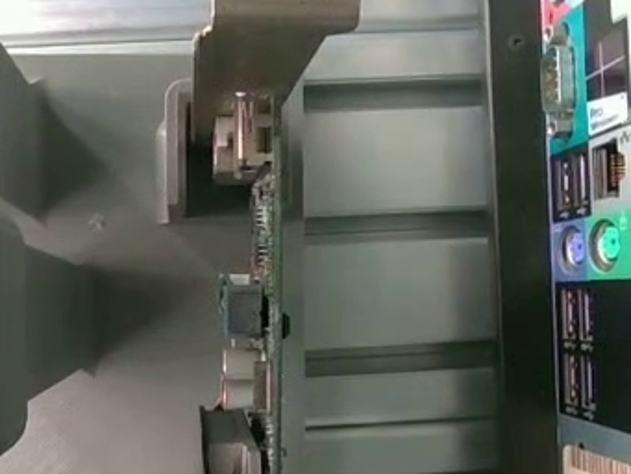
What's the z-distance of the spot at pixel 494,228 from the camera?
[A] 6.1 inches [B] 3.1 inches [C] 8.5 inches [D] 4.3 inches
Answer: C
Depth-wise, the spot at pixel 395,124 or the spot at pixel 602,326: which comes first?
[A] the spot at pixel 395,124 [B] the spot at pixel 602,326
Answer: B
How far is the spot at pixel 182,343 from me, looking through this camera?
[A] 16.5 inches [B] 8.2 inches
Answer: B
